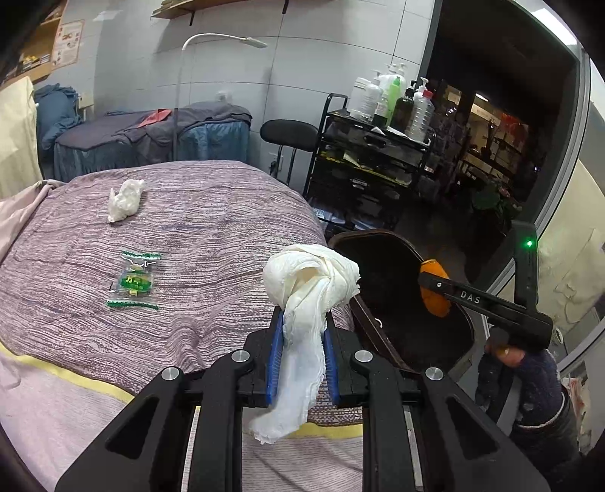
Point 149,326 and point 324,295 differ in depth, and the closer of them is point 324,295.
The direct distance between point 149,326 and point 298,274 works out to 20.0 centimeters.
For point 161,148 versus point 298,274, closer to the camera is point 298,274.
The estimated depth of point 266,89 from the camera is 101.6 centimeters.
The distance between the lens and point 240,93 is 106.3 centimeters.
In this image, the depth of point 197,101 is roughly 114.6 centimeters.
